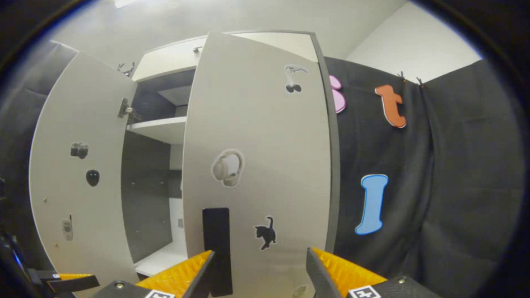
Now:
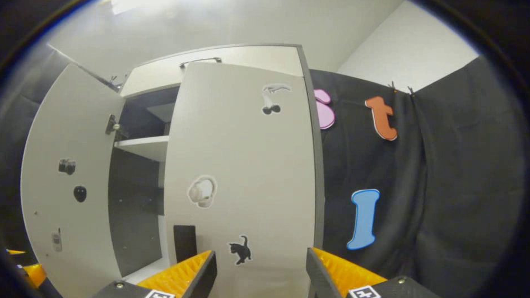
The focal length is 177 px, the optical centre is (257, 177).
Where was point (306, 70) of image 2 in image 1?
[321, 55]
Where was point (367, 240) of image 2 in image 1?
[374, 225]
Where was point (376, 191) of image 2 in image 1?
[384, 177]
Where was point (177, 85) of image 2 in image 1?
[192, 68]
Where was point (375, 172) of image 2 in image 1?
[384, 158]
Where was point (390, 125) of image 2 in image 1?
[400, 113]
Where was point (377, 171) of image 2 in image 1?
[386, 157]
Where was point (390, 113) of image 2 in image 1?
[399, 102]
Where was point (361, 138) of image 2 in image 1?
[371, 124]
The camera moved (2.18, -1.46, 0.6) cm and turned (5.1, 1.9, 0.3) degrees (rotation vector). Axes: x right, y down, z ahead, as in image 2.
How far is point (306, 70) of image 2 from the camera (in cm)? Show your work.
In image 1: (321, 55)
Lens distortion: too large to triangulate
Depth ≈ 34.3 cm
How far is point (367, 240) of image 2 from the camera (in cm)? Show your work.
In image 1: (374, 225)
Lens distortion: too large to triangulate
Depth ≈ 66.8 cm
